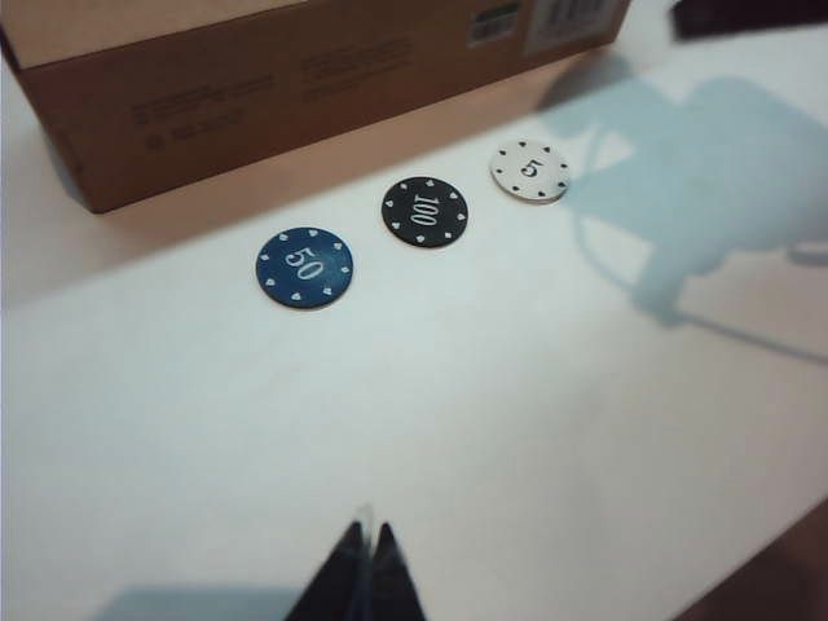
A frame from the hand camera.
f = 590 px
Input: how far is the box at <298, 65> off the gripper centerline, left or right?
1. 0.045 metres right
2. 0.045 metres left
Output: 2.
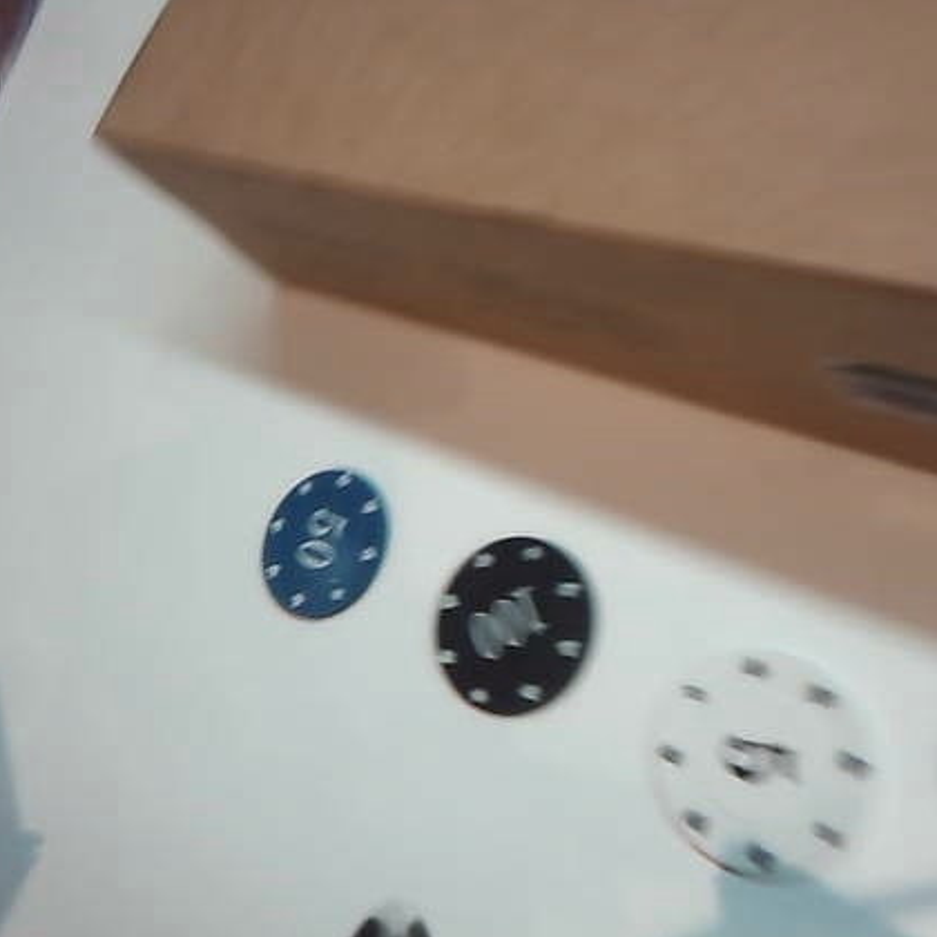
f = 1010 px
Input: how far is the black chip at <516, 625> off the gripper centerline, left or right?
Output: 0.013 metres right
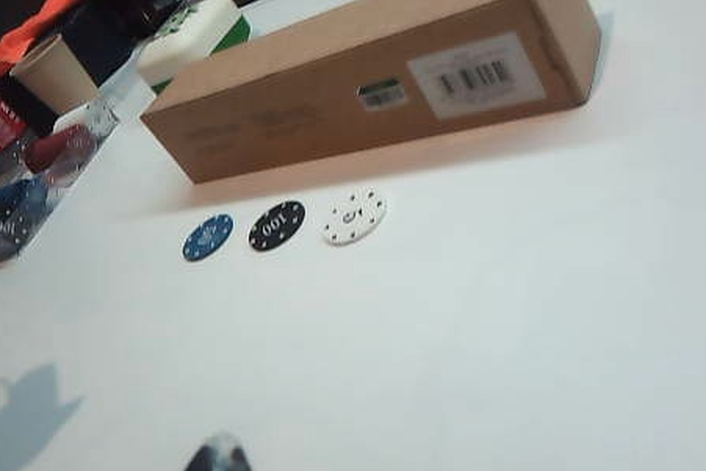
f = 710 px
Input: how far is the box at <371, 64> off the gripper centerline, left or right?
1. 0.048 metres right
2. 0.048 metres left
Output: 1.
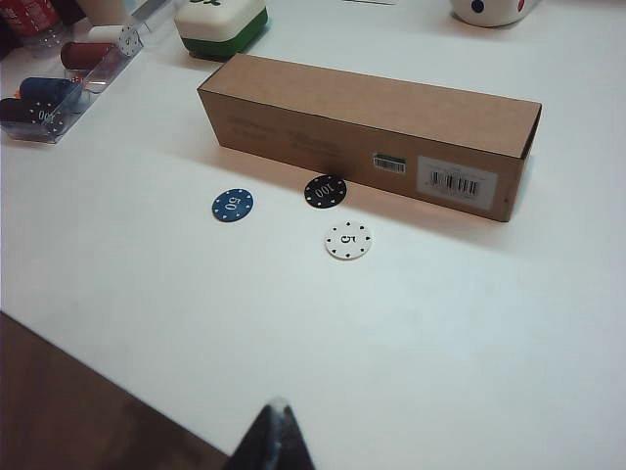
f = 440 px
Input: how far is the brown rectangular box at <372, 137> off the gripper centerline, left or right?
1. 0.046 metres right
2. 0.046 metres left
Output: 1.
